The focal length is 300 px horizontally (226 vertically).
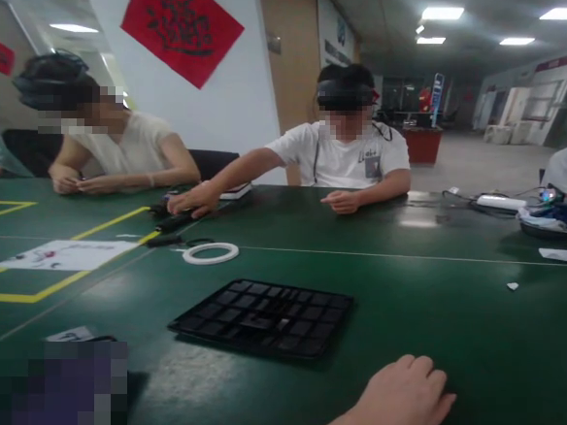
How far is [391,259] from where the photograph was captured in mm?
615

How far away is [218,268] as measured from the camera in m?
0.657

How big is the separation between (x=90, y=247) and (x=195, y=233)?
22.6cm

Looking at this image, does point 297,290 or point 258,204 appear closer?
point 297,290

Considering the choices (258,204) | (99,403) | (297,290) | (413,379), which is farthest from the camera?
(258,204)

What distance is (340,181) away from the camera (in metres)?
1.266

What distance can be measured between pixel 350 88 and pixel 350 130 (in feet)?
0.809

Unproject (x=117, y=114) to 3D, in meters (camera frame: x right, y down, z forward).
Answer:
(-0.528, -0.415, 1.329)

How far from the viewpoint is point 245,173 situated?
1.096 meters

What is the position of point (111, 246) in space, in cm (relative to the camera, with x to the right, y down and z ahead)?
(-39.0, 11.9, 83.3)

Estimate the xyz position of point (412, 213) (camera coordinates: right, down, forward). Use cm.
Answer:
(40.4, -0.3, 91.0)

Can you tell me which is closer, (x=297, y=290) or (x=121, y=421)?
(x=121, y=421)

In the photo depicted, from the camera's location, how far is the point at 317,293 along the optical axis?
49.9 centimetres

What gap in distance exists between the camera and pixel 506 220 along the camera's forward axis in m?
0.805

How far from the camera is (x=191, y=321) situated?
0.464 meters

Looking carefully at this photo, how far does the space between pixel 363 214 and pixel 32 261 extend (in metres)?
0.804

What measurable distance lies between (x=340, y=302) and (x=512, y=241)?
1.810ft

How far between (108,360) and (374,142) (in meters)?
1.183

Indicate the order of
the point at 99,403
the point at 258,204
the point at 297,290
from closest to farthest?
the point at 99,403 → the point at 297,290 → the point at 258,204

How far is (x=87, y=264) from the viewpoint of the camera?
745 millimetres

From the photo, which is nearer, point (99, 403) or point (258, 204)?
point (99, 403)

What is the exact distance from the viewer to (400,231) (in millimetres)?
785

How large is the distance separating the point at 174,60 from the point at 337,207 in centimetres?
302.4
